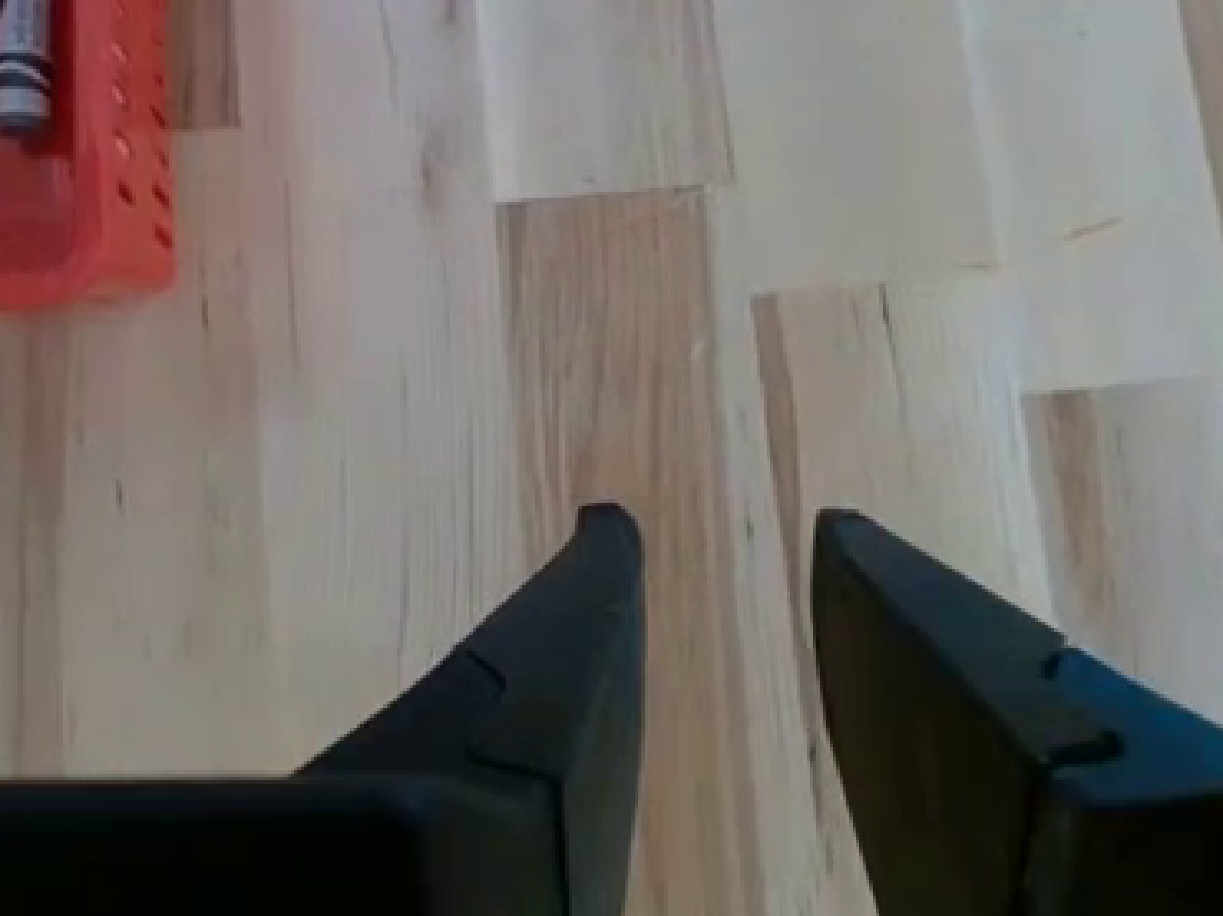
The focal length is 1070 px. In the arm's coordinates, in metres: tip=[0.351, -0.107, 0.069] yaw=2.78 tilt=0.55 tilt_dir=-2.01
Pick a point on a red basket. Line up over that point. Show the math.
Red basket: pixel (1, 223)
Spot straight below the gripper: (684, 565)
Gap right in the picture ≈ -0.119 m
Gap up in the picture ≈ 0.058 m
Picture right, in the arm's axes = (cos(yaw), sin(yaw)) = (cos(2.78), sin(2.78)) = (-0.935, 0.354)
Picture up, in the arm's axes = (-sin(yaw), cos(yaw)) = (-0.354, -0.935)
Move = gap right × picture right + gap up × picture up = -0.119 × (-0.935, 0.354) + 0.058 × (-0.354, -0.935) = (0.091, -0.096) m
New position = tip + move = (0.351, -0.107) + (0.091, -0.096) = (0.442, -0.203) m
Length of the move = √(0.091² + (-0.096)²) = 0.132 m
Lined up to begin with (within 0.02 m)? 0.132 ≥ 0.02, so no
